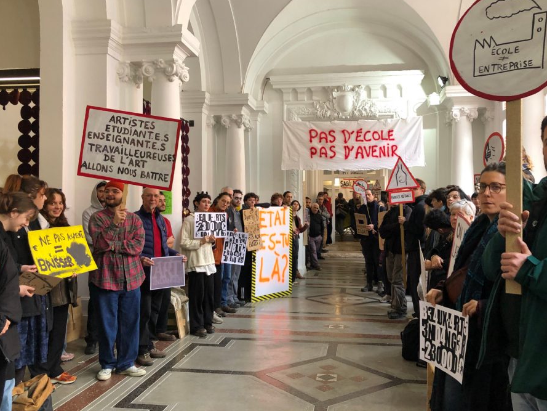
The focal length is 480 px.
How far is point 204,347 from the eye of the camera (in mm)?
5580

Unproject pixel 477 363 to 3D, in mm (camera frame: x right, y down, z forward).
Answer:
(993, 768, 2309)

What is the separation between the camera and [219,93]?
40.0 feet

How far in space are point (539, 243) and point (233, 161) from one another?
10.8m

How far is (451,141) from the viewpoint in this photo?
11.8 meters

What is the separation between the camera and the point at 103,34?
642 centimetres

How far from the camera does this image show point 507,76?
189 cm

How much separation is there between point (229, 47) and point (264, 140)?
3.22m

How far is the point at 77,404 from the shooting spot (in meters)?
3.95

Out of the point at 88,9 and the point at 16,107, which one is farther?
the point at 16,107

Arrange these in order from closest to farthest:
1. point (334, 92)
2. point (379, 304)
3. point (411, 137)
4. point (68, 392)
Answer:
point (68, 392) < point (379, 304) < point (411, 137) < point (334, 92)

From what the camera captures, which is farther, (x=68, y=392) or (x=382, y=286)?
(x=382, y=286)

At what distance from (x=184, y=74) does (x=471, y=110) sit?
7185 millimetres

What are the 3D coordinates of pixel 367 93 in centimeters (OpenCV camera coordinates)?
(270, -321, 1371)

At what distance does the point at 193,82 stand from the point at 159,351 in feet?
26.3

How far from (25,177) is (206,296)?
107 inches

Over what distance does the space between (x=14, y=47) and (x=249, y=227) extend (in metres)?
4.40

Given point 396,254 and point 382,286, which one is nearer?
point 396,254

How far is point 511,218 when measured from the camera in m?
1.77

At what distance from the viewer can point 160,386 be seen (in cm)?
435

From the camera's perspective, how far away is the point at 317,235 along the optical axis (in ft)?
40.6

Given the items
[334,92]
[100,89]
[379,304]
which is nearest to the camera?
[100,89]

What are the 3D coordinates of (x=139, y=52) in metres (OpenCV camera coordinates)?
(-1.93, -2.20, 6.91)
